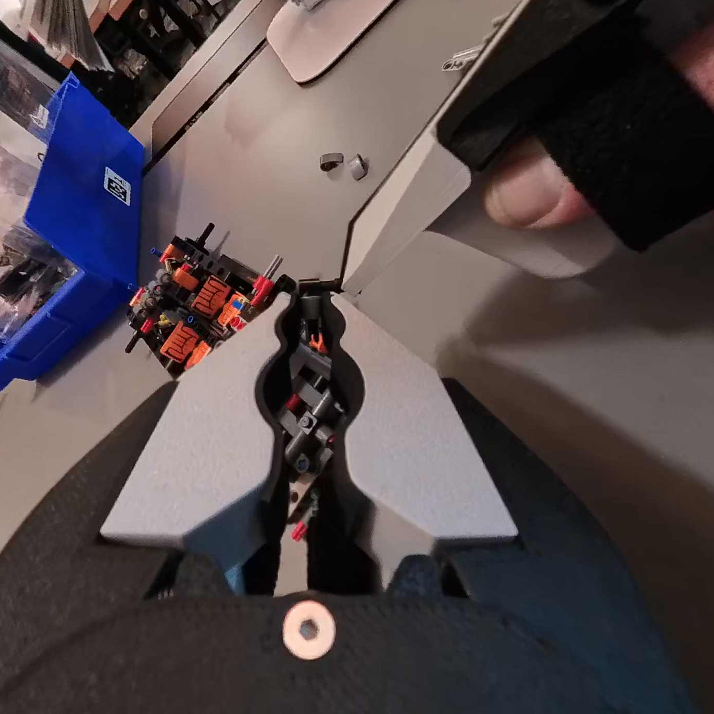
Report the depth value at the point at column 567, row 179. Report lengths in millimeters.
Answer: Relative to the camera, the point at column 567, row 179 sits at a depth of 94mm.
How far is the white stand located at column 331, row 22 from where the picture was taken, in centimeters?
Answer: The camera sees the white stand located at column 331, row 22 at a depth of 33.4cm.
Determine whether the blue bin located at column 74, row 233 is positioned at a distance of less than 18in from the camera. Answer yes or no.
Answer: Yes
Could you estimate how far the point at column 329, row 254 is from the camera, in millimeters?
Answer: Along the camera's viewing axis, the point at column 329, row 254 is 242mm out.
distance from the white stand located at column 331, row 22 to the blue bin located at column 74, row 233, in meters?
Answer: The white stand located at column 331, row 22 and the blue bin located at column 74, row 233 sit about 0.277m from each other.
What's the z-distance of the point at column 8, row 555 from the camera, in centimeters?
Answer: The point at column 8, row 555 lies at roughly 5.6cm from the camera.
